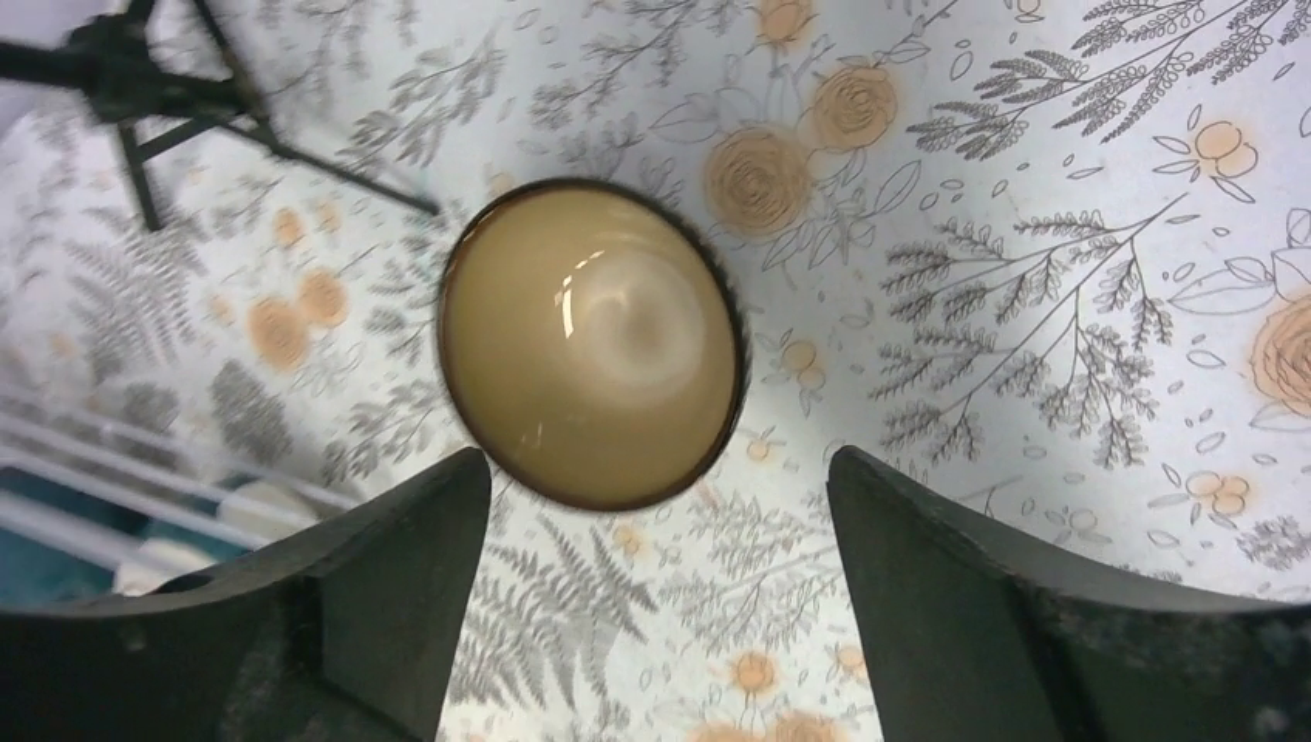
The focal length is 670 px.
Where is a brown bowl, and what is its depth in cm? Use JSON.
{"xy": [592, 345], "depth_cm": 26.8}
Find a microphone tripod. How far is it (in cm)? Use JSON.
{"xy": [156, 93], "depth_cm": 25.5}
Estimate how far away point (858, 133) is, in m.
0.225
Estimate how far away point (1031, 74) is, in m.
0.203
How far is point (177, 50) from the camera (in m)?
0.320
